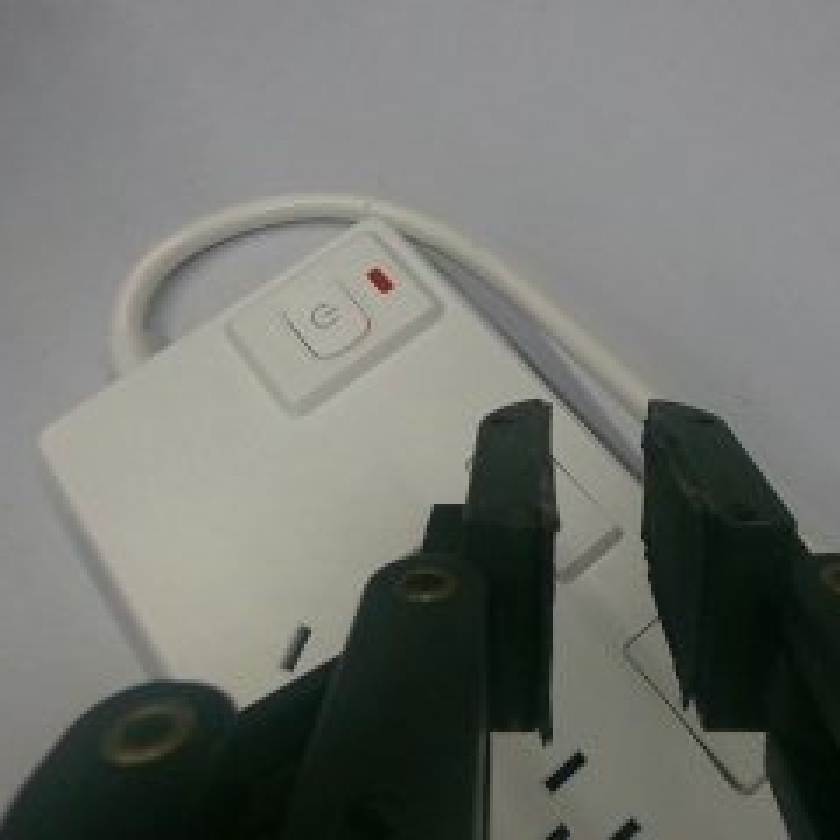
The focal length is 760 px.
The way the switch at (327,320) must go, vertically in the frame, to land at the power strip is down.
Horizontal centring requires the power strip to move toward the right.
